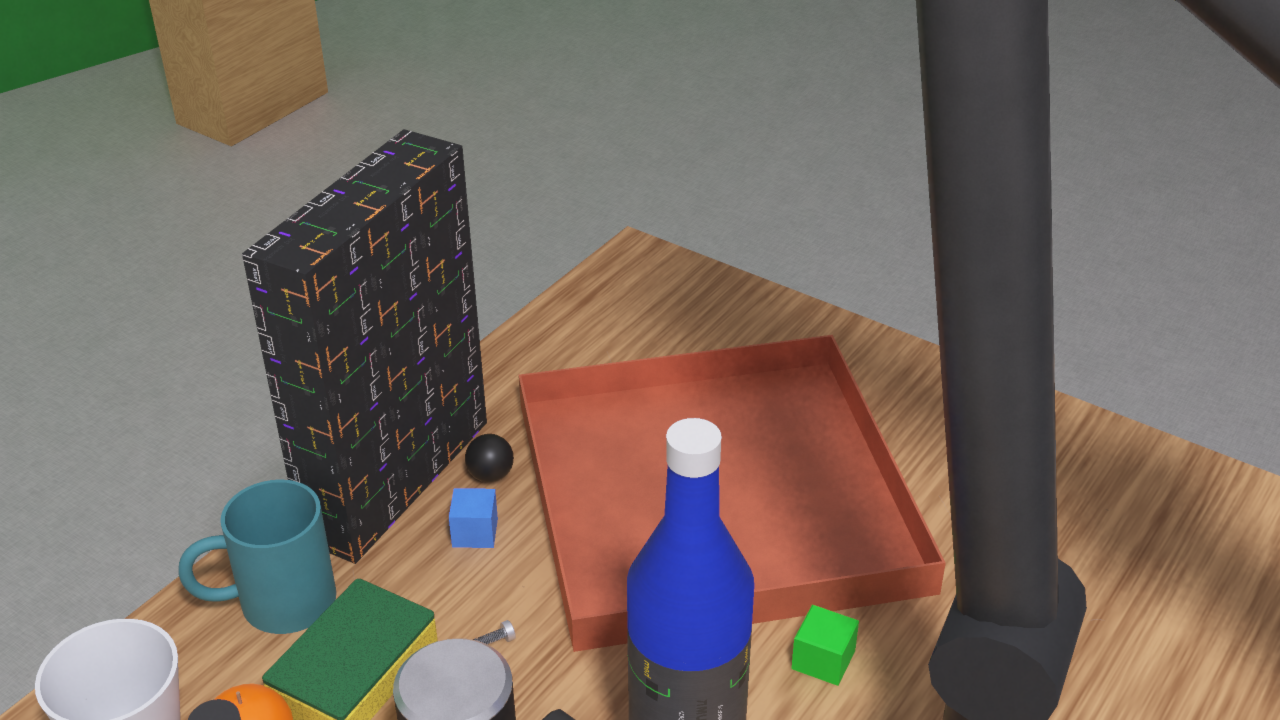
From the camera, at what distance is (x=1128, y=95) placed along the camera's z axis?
3559 mm

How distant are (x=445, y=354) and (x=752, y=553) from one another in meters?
0.29

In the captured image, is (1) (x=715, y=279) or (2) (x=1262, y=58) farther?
(1) (x=715, y=279)

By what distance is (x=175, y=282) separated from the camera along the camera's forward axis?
297.6cm

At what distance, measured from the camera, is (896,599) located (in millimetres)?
1130

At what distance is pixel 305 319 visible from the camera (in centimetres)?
102.1

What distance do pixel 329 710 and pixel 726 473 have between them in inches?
15.26

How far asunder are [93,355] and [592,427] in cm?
179.6

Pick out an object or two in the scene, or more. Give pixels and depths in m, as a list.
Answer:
- bottle (690,596): 0.861 m
- block (473,518): 1.158 m

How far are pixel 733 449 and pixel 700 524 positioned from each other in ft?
1.38

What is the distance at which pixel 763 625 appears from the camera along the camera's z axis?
111.4 cm

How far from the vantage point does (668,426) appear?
1.29m

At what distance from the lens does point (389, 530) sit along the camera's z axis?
119.3 centimetres

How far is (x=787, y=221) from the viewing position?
123.57 inches

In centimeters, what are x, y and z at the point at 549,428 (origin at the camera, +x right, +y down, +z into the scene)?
(-7.7, 5.8, 128.5)

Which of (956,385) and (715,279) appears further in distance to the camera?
(715,279)

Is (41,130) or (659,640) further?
(41,130)

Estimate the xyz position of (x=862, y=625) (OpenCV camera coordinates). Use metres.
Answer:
(0.165, 0.196, 1.113)
